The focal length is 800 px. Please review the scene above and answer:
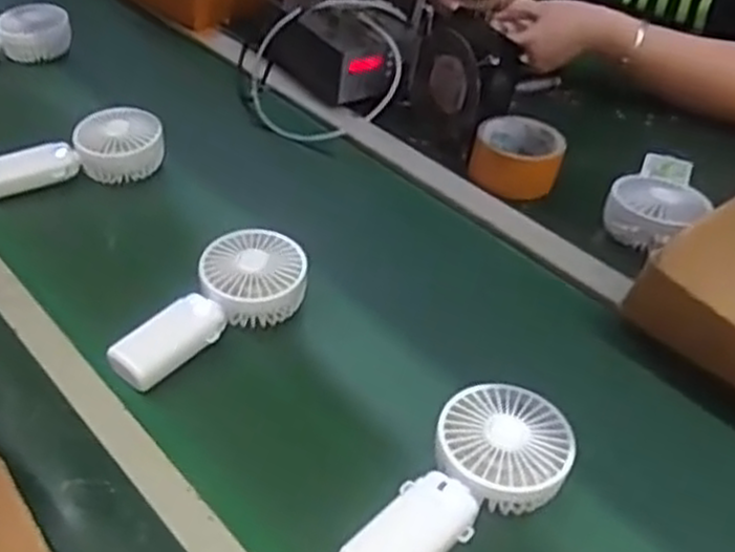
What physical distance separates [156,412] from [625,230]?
0.470m

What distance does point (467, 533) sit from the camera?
0.513 m

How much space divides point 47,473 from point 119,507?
0.053m

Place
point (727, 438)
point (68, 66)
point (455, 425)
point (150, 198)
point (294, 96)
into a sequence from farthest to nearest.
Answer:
point (68, 66) > point (294, 96) > point (150, 198) > point (727, 438) > point (455, 425)

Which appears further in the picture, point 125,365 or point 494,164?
point 494,164

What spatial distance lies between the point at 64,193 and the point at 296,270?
28.2 centimetres

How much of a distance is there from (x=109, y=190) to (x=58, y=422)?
31.6 centimetres

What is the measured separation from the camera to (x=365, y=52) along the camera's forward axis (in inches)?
36.58

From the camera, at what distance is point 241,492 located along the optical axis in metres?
0.561

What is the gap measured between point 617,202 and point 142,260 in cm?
44.5

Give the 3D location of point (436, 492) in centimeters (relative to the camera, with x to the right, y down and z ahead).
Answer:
(4.4, 14.0, 52.1)

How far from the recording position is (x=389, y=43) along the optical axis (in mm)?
910

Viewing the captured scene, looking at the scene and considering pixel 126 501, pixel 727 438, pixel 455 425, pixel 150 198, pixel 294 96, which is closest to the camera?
pixel 126 501

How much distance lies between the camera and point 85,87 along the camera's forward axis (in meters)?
0.958

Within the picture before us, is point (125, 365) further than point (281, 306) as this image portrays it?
No

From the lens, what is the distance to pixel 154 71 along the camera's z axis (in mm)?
1004

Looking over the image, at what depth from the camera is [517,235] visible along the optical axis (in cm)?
79.1

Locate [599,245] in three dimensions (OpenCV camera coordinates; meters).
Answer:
(0.214, -0.027, 0.801)

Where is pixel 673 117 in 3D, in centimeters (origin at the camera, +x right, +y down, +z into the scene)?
(34.6, -18.0, 100.2)

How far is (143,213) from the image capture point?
0.770m

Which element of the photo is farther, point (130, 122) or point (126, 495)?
point (130, 122)

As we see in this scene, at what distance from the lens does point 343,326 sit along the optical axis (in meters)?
0.680

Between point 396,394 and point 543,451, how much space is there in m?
0.132
